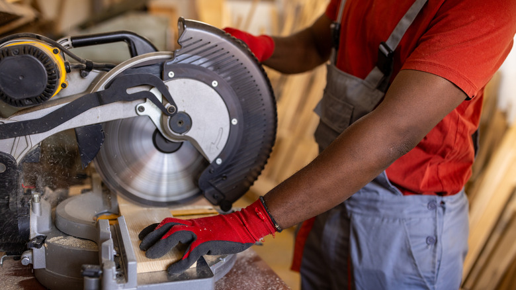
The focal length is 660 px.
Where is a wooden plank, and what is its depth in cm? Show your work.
Position in the image: (139, 224)
Edges: (119, 196), (163, 270)
Size in the image = sqrt((163 - 119)^2 + (270 - 196)^2) = 86 px
True size ≈ 14.2 cm
Distance from the camera = focal length * true size / size in the image = 660 * 14.2 / 86 = 109.0 cm
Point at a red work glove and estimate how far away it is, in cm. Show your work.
Position in the image: (207, 234)
Edges: (139, 247), (272, 222)
Size in the image = sqrt((272 - 139)^2 + (247 - 222)^2) = 135 px
True size ≈ 20.7 cm
Distance from the camera = focal length * true size / size in the image = 660 * 20.7 / 135 = 101.2 cm
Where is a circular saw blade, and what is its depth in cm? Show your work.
Position in the image: (147, 165)
Edges: (104, 142), (200, 191)
Size in the image = sqrt((200 - 104)^2 + (191 - 142)^2) = 108 px
True size ≈ 18.5 cm
Distance from the camera = focal length * true size / size in the image = 660 * 18.5 / 108 = 113.1 cm
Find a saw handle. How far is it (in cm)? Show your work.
Position in the image: (116, 37)
Edges: (70, 37), (157, 48)
Size in the image = sqrt((157 - 70)^2 + (48 - 37)^2) = 88 px
True size ≈ 15.2 cm
Distance from the camera = focal length * true size / size in the image = 660 * 15.2 / 88 = 114.0 cm
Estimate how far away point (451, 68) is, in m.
0.988
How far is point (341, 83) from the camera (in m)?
1.264
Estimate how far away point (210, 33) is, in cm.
110.8
